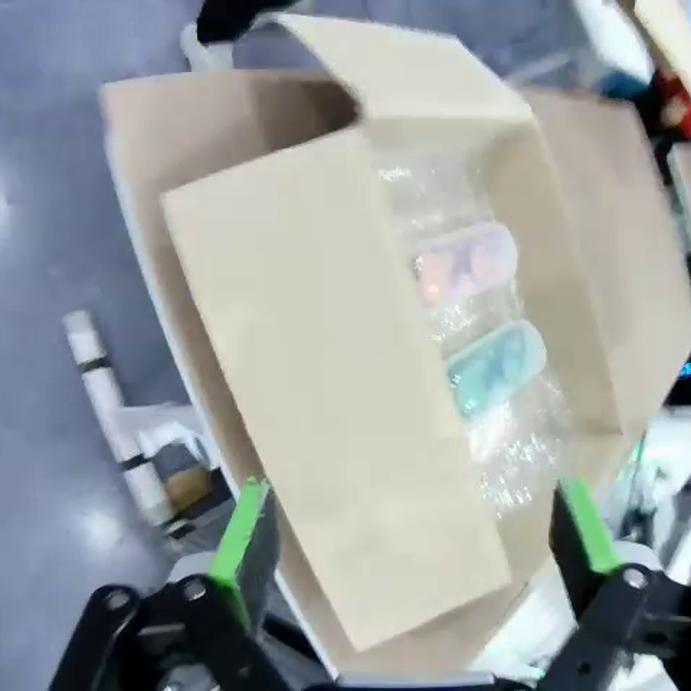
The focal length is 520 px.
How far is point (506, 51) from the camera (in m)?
2.423
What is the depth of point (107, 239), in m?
1.121
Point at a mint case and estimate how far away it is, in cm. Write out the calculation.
Location: (497, 364)
Opposite edges: (478, 340), (513, 394)
Size in the image = sqrt((513 - 478)**2 + (394 - 340)**2) = 64 px
Real size ~ 6.5 cm
Distance = focal length * real size / size in the image = 520 * 6.5 / 64 = 52.8 cm
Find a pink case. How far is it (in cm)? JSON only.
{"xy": [462, 267], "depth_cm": 52.7}
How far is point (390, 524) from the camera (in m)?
0.326
